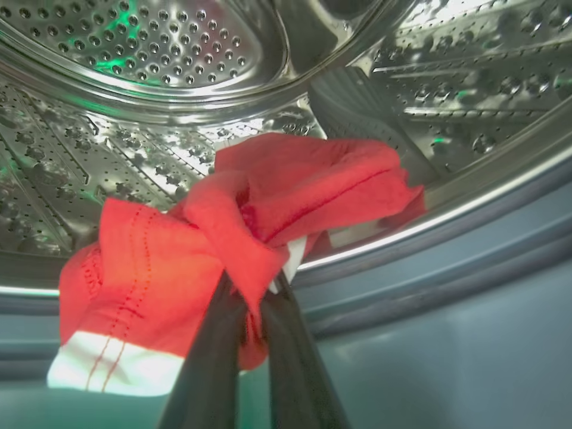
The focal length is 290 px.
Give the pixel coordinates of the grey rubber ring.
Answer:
(468, 280)

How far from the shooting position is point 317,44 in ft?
0.998

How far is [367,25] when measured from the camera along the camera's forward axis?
0.290m

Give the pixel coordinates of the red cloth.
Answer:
(242,227)

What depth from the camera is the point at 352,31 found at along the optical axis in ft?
0.981

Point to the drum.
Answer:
(140, 48)

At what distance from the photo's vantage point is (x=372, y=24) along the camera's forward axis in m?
0.288
